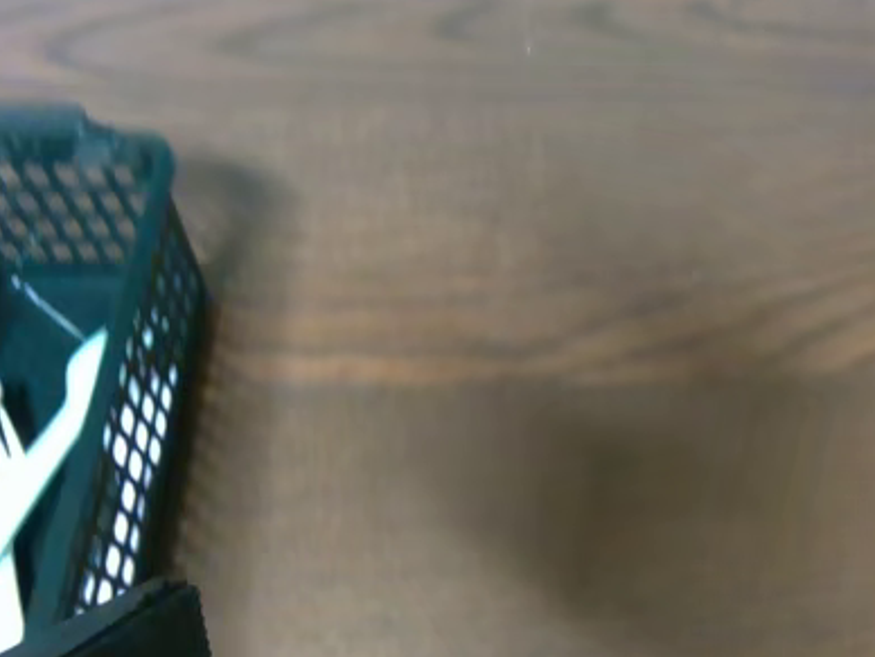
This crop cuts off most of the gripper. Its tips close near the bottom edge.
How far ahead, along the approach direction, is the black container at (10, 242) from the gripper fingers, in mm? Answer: 258 millimetres
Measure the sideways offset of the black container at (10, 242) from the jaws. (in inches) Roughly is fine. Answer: 10 inches to the left
